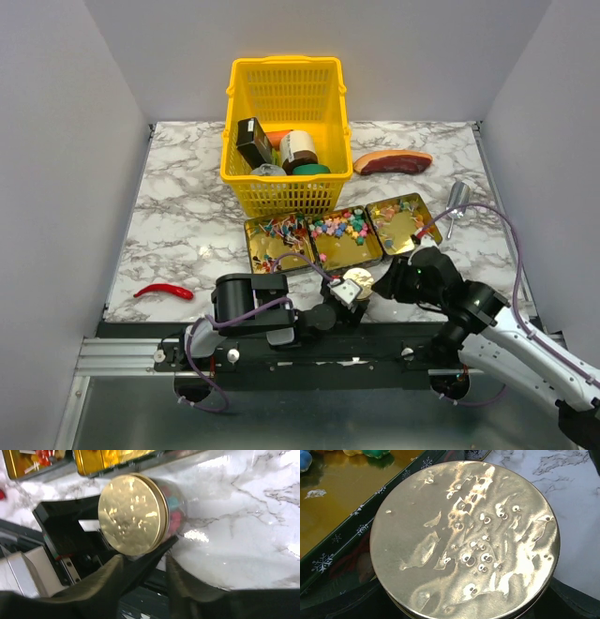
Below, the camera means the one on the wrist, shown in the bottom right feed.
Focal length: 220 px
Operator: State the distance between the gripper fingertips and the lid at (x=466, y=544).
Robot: 6.2 cm.
